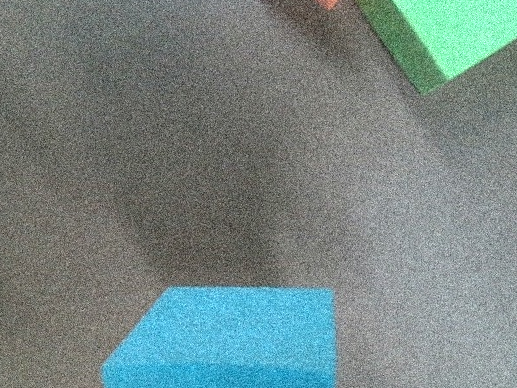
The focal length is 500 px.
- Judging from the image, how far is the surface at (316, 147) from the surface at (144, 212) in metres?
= 0.099
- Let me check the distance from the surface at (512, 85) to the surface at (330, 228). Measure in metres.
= 0.111
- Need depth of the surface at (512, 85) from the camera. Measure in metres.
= 0.242
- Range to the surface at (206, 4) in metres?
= 0.261
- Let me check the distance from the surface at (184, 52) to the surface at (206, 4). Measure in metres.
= 0.026
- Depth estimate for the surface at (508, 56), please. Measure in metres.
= 0.241
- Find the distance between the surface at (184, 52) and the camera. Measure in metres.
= 0.264
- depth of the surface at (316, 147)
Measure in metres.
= 0.258
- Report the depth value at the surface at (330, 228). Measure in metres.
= 0.259
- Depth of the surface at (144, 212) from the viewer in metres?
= 0.274
